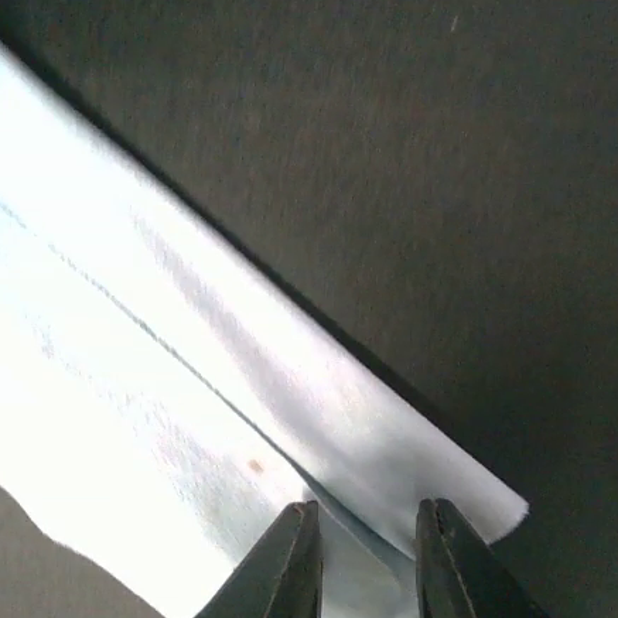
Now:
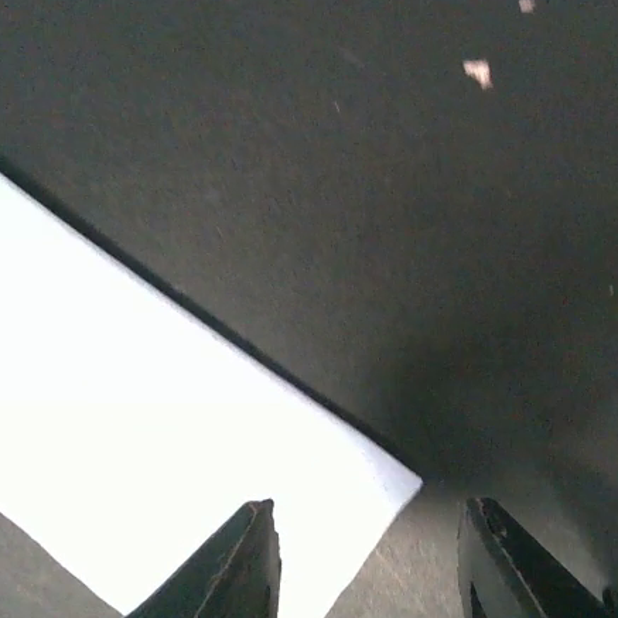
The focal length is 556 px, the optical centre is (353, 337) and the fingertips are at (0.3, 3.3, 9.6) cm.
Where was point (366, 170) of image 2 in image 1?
[477, 126]
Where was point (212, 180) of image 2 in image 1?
[255, 98]
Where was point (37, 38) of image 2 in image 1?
out of view
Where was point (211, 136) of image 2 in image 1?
[264, 34]
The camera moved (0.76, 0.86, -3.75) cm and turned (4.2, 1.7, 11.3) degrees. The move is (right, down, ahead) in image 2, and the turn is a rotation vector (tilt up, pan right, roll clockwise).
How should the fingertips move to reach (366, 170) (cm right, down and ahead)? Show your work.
In image 1: (477, 126)
Lens distortion: small
With the camera's turn undone = (477, 126) rotated by (-4.2, -1.7, -11.3) degrees = (419, 154)
Shift in x = 419 - 366 = 53 px
Pixels from centre = 419 - 353 = 66 px
Depth = (focal length * move right - pixels from centre * move ahead) / shift = (556 * 0.76 - 66 * (-3.75)) / 53 = (422.56 - (-247.5)) / 53 = 670.06 / 53 = 12.6 cm
Right of the camera = (x - centre x) * depth / focal length = (366 - 353) * 12.6 / 556 = 0.3 cm
Down from the camera = (y - centre y) * depth / focal length = (170 - 337) * 12.6 / 556 = -3.8 cm
Offset = (right, down, depth) - fingertips = (0.3, -3.8, 12.6) - (0.3, 3.3, 9.6) = (0.0, -7.1, 3.0) cm
Is that point where the fingertips would close? no
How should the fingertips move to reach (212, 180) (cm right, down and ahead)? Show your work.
In image 1: (255, 98)
Lens distortion: small
With the camera's turn undone = (255, 98) rotated by (-4.2, -1.7, -11.3) degrees = (201, 168)
Shift in y = 168 - 180 = -12 px
Pixels from centre = 168 - 337 = -169 px
Depth = (focal length * move down - pixels from centre * move ahead) / shift = (556 * 0.86 - (-169) * (-3.75)) / (-12) = (478.16 - 633.75) / (-12) = -155.59 / (-12) = 13.0 cm
Right of the camera = (x - centre x) * depth / focal length = (212 - 353) * 13.0 / 556 = -3.3 cm
Down from the camera = (y - centre y) * depth / focal length = (180 - 337) * 13.0 / 556 = -3.7 cm
Offset = (right, down, depth) - fingertips = (-3.3, -3.7, 13.0) - (0.3, 3.3, 9.6) = (-3.6, -7.0, 3.4) cm
Is that point where the fingertips would close? no
